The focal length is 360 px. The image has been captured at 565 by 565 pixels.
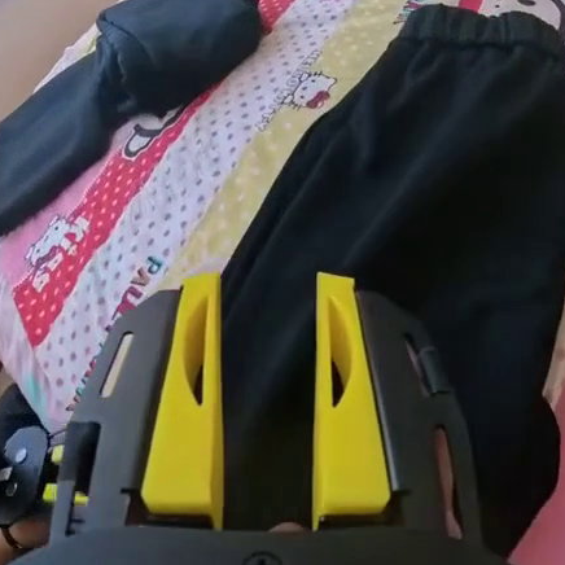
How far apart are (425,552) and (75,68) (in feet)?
2.861

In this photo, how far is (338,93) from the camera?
1.227 feet

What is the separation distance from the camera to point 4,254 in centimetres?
47.0

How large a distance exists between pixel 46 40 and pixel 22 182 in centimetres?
104.9

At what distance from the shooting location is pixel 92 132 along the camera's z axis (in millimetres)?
501

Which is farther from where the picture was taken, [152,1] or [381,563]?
[152,1]

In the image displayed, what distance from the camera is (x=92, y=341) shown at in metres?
0.335

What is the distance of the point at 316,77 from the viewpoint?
0.397m

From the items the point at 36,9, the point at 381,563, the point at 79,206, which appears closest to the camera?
the point at 381,563

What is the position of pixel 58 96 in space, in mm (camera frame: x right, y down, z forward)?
(-441, -376, 588)

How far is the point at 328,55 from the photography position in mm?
409

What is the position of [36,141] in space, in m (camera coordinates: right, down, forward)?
(-0.446, -0.262, 0.546)

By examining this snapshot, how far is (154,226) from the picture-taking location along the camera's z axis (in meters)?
0.377

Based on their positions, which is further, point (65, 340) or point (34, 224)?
point (34, 224)

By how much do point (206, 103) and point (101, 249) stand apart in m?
0.236

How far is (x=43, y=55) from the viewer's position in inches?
41.76

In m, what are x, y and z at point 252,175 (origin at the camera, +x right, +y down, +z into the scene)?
(-0.030, -0.109, 0.361)

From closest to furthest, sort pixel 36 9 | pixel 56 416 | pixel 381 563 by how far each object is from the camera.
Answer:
pixel 381 563
pixel 56 416
pixel 36 9

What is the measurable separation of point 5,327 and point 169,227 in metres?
0.285

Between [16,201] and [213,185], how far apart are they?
375 mm

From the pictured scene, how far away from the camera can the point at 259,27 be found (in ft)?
1.532

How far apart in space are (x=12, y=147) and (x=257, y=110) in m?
0.539

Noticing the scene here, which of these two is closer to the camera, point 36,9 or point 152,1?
point 152,1
